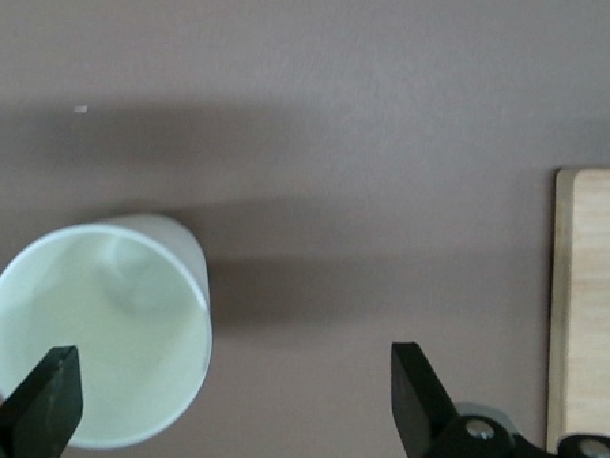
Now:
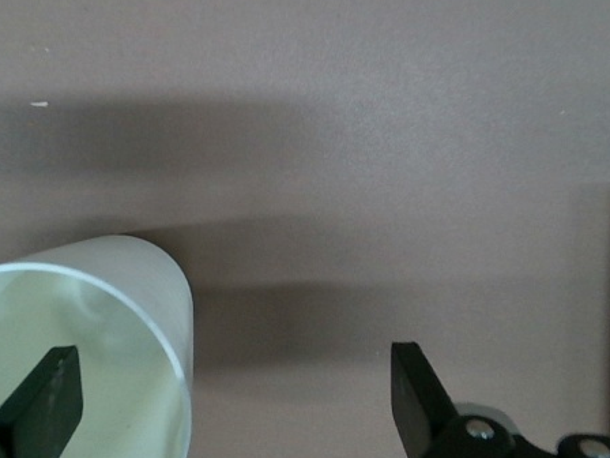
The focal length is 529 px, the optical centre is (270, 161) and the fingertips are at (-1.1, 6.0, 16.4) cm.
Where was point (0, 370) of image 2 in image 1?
[60, 321]
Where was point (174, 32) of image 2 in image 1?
[189, 49]
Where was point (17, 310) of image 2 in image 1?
[69, 275]
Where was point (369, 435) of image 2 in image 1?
[352, 377]
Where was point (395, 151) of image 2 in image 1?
[368, 144]
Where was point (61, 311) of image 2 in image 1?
[102, 278]
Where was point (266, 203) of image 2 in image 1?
[264, 188]
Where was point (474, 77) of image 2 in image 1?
[432, 83]
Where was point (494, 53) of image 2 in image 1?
[448, 63]
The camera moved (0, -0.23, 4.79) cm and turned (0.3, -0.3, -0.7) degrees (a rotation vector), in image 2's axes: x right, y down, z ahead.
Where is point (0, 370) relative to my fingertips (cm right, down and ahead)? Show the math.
In image 1: (60, 321)
Lens distortion: small
Without the rotation = (60, 321) rotated by (-0.3, 0.3, 0.7) degrees = (61, 321)
Parallax in x = 61 - 0 = 61 px
Pixels from centre = 61 - 270 = -209 px
Depth = (focal length · move right - pixels from centre · move ahead) / parallax = (529 · 0 - (-209) · 4.79) / 61 = (0 - (-1001.11)) / 61 = 1001.11 / 61 = 16.4 cm
Right of the camera = (x - centre x) · depth / focal length = (0 - 270) · 16.4 / 529 = -8.4 cm
Down from the camera = (y - centre y) · depth / focal length = (370 - 161) · 16.4 / 529 = 6.5 cm
From the fingertips = (right, down, depth) - fingertips = (-8.4, 6.5, 16.4) - (-1.1, 6.0, 16.4) = (-7.3, 0.5, 0.0) cm
Between the fingers? no
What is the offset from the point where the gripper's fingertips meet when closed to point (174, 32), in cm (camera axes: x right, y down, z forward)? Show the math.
In image 1: (189, 49)
Lens distortion: small
Without the rotation = (189, 49) rotated by (-0.3, 0.3, 0.7) degrees = (193, 51)
Parallax in x = 193 - 174 = 19 px
Pixels from centre = 193 - 270 = -77 px
Depth = (focal length · move right - pixels from centre · move ahead) / parallax = (529 · 0 - (-77) · 4.79) / 19 = (0 - (-368.83)) / 19 = 368.83 / 19 = 19.4 cm
Right of the camera = (x - centre x) · depth / focal length = (174 - 270) · 19.4 / 529 = -3.5 cm
Down from the camera = (y - centre y) · depth / focal length = (32 - 161) · 19.4 / 529 = -4.7 cm
From the fingertips = (right, down, depth) - fingertips = (-3.5, -4.7, 19.4) - (-1.1, 6.0, 16.4) = (-2.4, -10.7, 3.0) cm
Between the fingers? no
